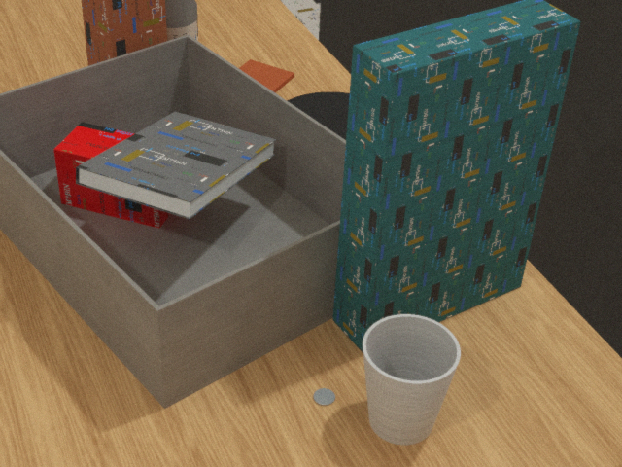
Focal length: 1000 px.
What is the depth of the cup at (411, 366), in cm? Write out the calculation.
Real span ≈ 11.4 cm
Edges: (411, 314), (411, 444)
Span in the image = 444 − 314 = 130 px
Distance = focal length × real span ÷ span in the image = 1000 × 11.4 ÷ 130 = 87.7 cm
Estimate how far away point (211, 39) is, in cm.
147.3
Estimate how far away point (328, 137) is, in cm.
106.3
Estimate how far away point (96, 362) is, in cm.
94.6
